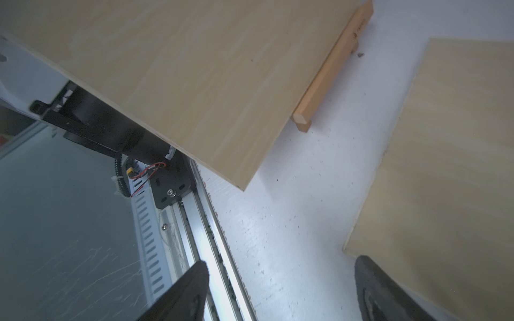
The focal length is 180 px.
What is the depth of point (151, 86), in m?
0.137
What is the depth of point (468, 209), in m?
0.195
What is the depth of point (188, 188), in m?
0.286
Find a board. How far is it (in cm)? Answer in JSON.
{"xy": [434, 226], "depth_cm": 19.8}
